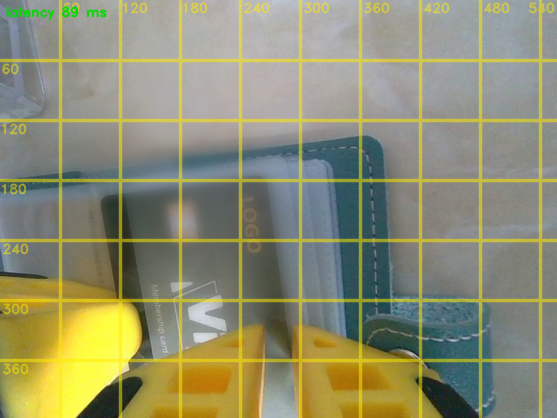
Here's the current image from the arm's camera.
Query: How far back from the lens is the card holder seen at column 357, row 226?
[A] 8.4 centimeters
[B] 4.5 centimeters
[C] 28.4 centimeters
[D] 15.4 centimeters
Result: A
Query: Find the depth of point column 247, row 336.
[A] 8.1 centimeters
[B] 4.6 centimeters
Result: A
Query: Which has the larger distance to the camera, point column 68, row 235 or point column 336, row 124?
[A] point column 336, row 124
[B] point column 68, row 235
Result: B
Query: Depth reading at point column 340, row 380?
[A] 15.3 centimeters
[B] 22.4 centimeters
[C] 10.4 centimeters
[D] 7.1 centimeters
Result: D
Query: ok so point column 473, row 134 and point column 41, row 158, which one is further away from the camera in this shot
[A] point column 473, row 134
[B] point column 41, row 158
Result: B
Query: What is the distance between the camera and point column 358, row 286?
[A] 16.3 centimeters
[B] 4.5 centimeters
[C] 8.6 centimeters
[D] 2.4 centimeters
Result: C
